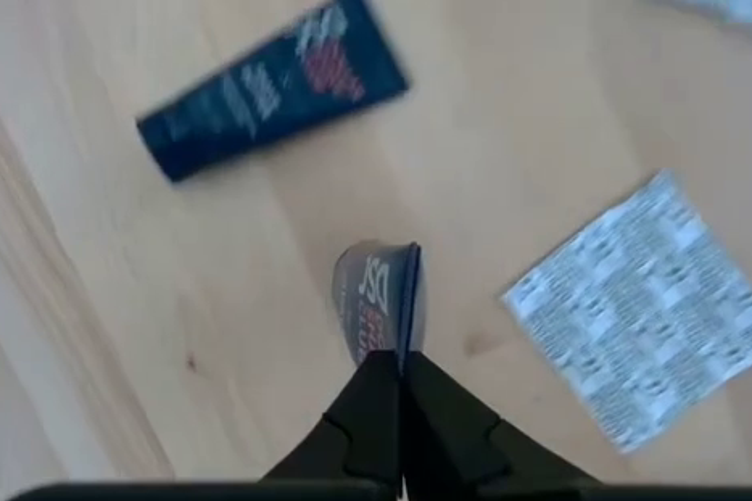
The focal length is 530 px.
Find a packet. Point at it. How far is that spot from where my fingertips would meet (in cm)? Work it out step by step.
Where the fingertips would meet: pixel (399, 378), depth: about 10.9 cm
Packet: pixel (643, 306), depth: about 21.7 cm
Forward = object depth - fingertip depth = 21.7 - 10.9 = 10.8 cm
Right of the fingertips: about 11.2 cm
Down from the fingertips: about -1.1 cm
Distance = sqrt(forward^2 + right^2 + down^2) = sqrt(10.8^2 + 11.2^2 + (-1.1)^2) = 15.6 cm
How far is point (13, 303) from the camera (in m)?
0.23
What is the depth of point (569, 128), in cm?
21.1
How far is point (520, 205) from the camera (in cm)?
21.5
